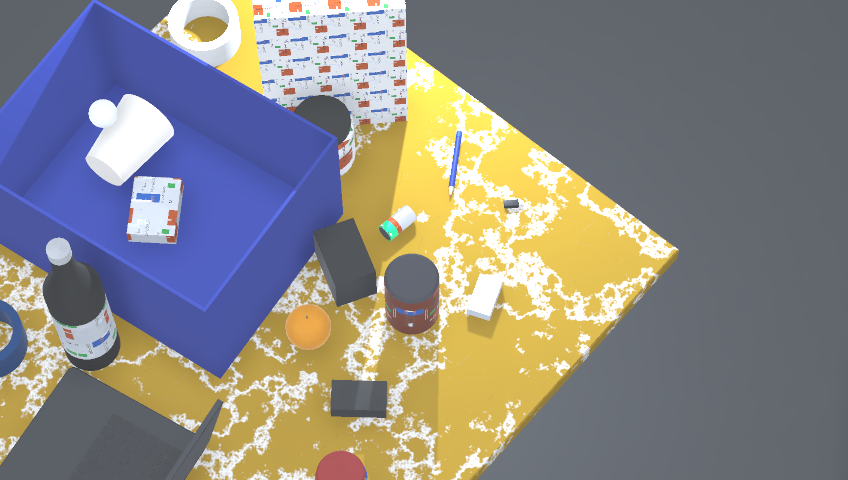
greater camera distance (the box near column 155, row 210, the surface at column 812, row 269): the surface at column 812, row 269
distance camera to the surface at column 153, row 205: 289 centimetres
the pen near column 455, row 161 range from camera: 295 centimetres
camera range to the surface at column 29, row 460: 275 centimetres
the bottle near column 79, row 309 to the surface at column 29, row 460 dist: 24 centimetres
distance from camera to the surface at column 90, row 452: 275 centimetres
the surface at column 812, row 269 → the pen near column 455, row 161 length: 109 centimetres
